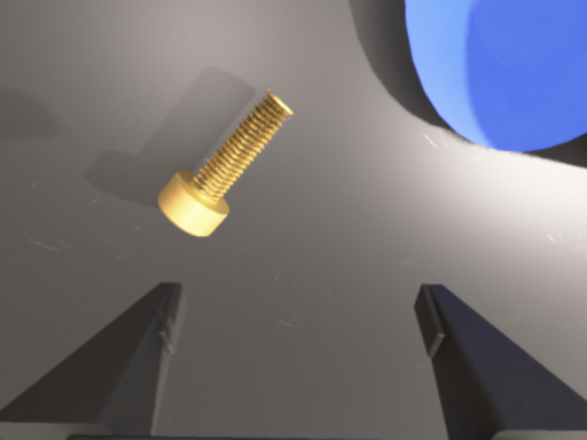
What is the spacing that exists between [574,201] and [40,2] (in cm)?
33.3

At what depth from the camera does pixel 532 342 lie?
34.4 cm

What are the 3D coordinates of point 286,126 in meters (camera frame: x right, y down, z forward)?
(-0.004, -0.047, 0.178)

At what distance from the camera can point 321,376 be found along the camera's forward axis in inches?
11.35

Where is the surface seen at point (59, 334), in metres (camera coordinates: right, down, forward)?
(-0.137, 0.067, 0.206)

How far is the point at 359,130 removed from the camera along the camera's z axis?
18.9cm

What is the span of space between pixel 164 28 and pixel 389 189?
14.3 cm

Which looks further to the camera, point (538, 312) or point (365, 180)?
point (538, 312)

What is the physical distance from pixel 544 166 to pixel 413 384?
0.715ft

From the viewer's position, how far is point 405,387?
1.077 ft

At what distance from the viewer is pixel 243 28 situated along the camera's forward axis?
0.500 feet

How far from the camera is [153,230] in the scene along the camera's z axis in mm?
189

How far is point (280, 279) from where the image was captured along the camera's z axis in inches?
8.92

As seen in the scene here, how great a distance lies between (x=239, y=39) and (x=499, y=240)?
0.224 metres

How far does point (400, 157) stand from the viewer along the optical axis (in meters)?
0.204

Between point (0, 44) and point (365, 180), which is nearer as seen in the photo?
point (0, 44)

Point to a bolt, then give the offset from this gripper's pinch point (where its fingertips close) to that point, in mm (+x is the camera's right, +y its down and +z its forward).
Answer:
(205, 190), offset (-42, -39, 40)

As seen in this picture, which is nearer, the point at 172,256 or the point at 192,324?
the point at 172,256
